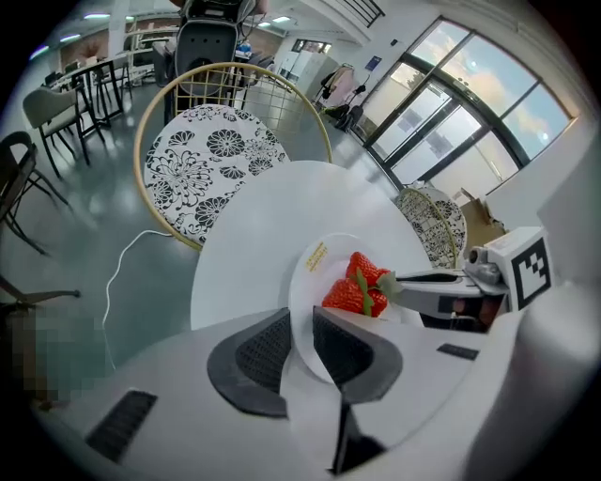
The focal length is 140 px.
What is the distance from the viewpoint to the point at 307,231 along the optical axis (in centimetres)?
15.6

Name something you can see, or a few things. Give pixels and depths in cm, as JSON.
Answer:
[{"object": "small yellow sticker", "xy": [315, 256], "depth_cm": 14.2}]

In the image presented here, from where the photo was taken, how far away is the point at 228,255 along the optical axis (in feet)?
0.348

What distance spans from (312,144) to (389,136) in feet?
7.176

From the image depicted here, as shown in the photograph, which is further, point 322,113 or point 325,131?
point 322,113

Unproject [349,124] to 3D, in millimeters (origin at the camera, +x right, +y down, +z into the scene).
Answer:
(1194, -2915, 2929)

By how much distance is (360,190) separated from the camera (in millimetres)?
270

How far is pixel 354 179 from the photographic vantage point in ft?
0.920

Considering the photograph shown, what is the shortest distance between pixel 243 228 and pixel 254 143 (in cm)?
38.7

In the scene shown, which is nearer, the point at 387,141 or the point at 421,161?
the point at 421,161

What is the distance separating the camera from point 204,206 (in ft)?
0.875

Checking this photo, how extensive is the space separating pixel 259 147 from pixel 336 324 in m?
0.481

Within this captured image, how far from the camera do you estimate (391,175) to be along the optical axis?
2.962 metres

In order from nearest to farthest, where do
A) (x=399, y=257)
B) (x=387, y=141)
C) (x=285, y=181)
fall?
(x=285, y=181)
(x=399, y=257)
(x=387, y=141)

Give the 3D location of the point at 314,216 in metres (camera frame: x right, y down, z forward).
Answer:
(0.014, -0.028, 0.172)

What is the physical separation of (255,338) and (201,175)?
362 millimetres

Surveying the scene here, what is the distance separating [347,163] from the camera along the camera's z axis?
2.351m

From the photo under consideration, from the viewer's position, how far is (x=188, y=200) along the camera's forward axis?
248 mm
